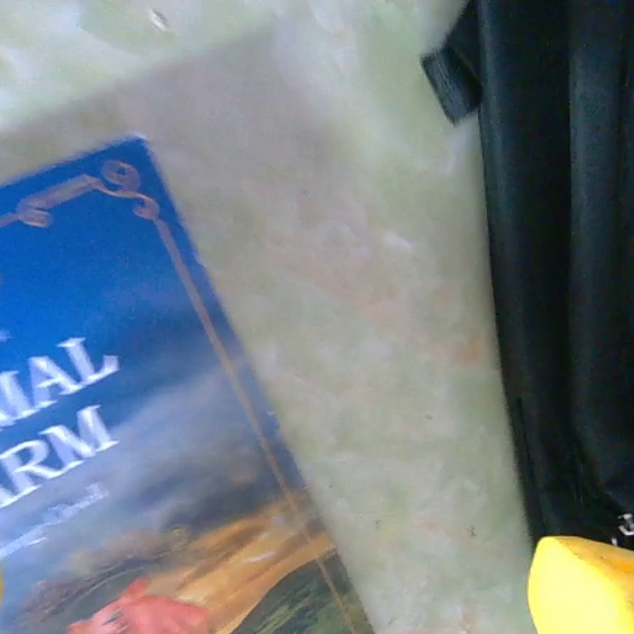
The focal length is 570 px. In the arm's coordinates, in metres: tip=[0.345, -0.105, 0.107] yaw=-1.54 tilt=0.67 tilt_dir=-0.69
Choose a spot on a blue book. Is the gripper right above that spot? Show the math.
Blue book: at (54, 481)
Going straight down, the gripper lands at: (138, 444)
Offset right in the picture ~ -0.023 m
Offset up in the picture ~ -0.009 m
Picture right, in the arm's axes = (cos(yaw), sin(yaw)) = (cos(-1.54), sin(-1.54)) = (0.031, -1.000)
Picture up, in the arm's axes = (-sin(yaw), cos(yaw)) = (1.000, 0.031)
Move = offset right * picture right + offset up * picture up = -0.023 * (0.031, -1.000) + (-0.009) * (1.000, 0.031) = (-0.010, 0.023) m
Target = tip + move = (0.345, -0.105) + (-0.010, 0.023) = (0.335, -0.082) m
Distance to move = sqrt((-0.010)**2 + 0.023**2) = 0.025 m
Lined up (within 0.02 m)? 0.025 >= 0.02, so no
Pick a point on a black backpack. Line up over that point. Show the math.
Black backpack: at (621, 263)
Going straight down, the gripper lands at: (138, 444)
Offset right in the picture ~ 0.167 m
Offset up in the picture ~ 0.059 m
Picture right, in the arm's axes = (cos(yaw), sin(yaw)) = (cos(-1.54), sin(-1.54)) = (0.031, -1.000)
Picture up, in the arm's axes = (-sin(yaw), cos(yaw)) = (1.000, 0.031)
Move = offset right * picture right + offset up * picture up = 0.167 * (0.031, -1.000) + 0.059 * (1.000, 0.031) = (0.064, -0.165) m
Target = tip + move = (0.345, -0.105) + (0.064, -0.165) = (0.409, -0.270) m
Distance to move = sqrt(0.064**2 + (-0.165)**2) = 0.177 m
Lined up before moving (within 0.02 m)? 0.177 >= 0.02, so no
